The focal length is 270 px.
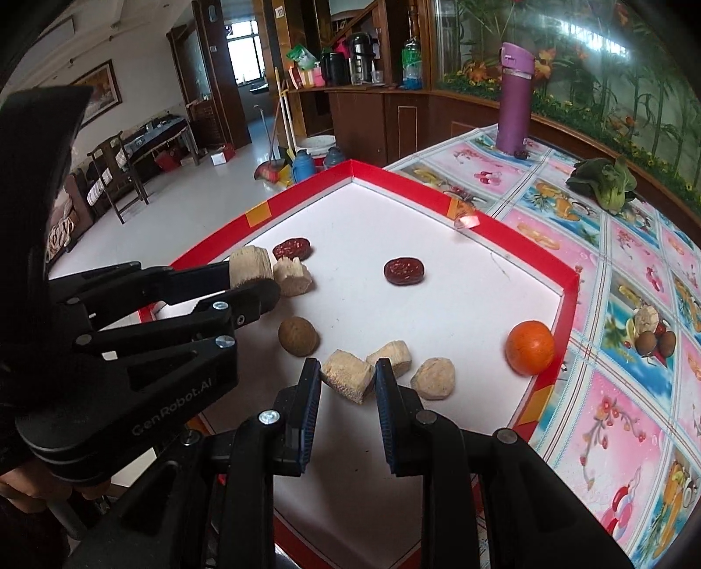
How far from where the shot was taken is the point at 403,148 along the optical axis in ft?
4.435

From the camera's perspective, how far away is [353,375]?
0.114 m

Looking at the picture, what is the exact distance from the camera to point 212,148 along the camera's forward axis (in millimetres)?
3100

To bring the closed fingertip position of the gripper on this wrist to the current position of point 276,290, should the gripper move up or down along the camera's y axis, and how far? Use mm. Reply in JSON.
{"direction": "up", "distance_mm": 40}

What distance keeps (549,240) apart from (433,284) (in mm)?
166

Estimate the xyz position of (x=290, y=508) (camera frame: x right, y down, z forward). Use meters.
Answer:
(-0.030, 0.113, 0.108)

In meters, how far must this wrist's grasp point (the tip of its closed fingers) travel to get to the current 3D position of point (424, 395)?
0.046

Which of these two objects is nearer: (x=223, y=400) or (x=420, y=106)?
(x=223, y=400)

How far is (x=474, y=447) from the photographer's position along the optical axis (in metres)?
0.067

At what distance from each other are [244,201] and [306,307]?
2.004 meters

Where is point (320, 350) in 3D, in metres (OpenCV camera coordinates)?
(-0.017, 0.034, 0.165)

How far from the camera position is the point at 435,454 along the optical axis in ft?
0.202

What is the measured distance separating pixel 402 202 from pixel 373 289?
0.388ft

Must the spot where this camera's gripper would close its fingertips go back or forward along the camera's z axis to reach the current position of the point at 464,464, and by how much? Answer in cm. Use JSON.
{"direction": "back", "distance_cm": 7.3}

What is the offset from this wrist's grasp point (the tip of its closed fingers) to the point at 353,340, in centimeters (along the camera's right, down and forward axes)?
(0.3, -0.8, 4.0)

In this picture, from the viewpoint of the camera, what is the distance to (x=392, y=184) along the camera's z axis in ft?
0.856

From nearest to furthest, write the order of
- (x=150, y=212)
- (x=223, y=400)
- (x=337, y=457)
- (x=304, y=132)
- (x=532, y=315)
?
1. (x=337, y=457)
2. (x=223, y=400)
3. (x=532, y=315)
4. (x=304, y=132)
5. (x=150, y=212)

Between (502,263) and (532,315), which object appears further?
(502,263)

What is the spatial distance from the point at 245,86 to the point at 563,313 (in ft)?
16.480

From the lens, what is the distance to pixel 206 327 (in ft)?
0.298

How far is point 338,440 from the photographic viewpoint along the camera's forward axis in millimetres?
131

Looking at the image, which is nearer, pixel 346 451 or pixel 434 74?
pixel 346 451

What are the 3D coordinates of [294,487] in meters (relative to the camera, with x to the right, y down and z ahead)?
(-0.028, 0.103, 0.116)

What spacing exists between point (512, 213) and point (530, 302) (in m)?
0.139

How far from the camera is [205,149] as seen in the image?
3.110m

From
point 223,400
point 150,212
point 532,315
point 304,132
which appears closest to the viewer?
point 223,400

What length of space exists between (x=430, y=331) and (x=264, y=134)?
396.9 centimetres
